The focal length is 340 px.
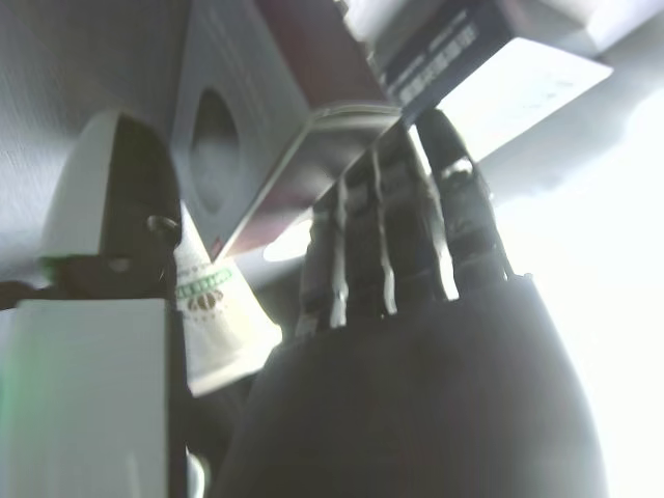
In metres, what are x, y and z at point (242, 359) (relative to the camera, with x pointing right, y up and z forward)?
(-0.079, -0.066, 0.239)

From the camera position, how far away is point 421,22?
15.8 cm

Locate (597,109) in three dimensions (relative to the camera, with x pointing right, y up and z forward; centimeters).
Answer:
(27.4, 17.6, 38.3)

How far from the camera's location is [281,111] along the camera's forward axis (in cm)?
9.0

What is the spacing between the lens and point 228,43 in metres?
0.10

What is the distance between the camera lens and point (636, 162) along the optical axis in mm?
395

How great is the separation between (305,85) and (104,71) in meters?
0.09

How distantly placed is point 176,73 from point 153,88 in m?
0.01

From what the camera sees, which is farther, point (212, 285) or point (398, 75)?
point (212, 285)

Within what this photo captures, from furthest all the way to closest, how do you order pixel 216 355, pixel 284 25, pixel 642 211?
pixel 642 211, pixel 216 355, pixel 284 25

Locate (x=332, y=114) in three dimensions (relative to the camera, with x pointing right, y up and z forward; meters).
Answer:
(-0.006, 0.038, 0.086)

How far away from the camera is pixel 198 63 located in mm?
116

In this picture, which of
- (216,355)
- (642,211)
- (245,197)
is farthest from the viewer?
(642,211)

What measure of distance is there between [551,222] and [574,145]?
0.12 metres

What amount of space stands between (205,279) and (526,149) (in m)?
0.43

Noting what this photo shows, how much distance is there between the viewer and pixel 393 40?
0.544 ft

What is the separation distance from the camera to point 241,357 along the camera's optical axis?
0.24 metres

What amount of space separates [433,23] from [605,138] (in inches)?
14.07

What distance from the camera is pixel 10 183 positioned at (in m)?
0.16

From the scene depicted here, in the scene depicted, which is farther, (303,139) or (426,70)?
(426,70)

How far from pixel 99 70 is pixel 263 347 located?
0.616 ft

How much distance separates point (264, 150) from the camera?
0.10 m

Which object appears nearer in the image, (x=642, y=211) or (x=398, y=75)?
(x=398, y=75)
